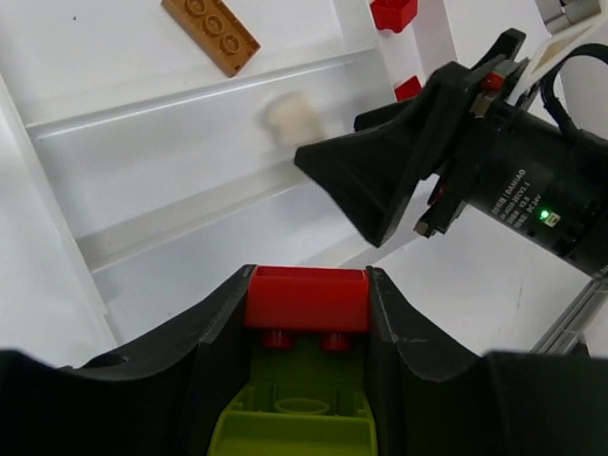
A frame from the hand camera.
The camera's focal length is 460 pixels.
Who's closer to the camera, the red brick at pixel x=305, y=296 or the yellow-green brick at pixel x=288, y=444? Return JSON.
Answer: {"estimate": "yellow-green brick"}
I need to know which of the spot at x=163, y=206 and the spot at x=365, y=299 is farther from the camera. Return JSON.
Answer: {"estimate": "spot at x=163, y=206"}
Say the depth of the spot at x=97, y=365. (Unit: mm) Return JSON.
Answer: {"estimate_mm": 73}
